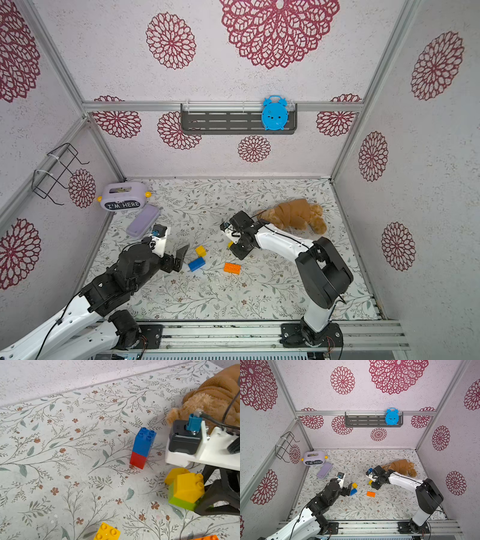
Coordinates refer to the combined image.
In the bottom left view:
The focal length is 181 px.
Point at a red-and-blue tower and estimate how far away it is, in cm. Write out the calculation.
Pixel: (142, 449)
Endpoints: (134, 466), (148, 429)
Apparent span = √((148 − 134)² + (466 − 429)²) = 40 px
Real span ≈ 8.1 cm
Distance = focal length × real span / apparent span = 181 × 8.1 / 40 = 36.7 cm
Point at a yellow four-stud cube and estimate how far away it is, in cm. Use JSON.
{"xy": [106, 538], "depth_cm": 27.0}
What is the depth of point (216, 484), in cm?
24.6
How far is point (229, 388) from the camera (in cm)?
39.2
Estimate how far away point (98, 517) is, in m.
0.330
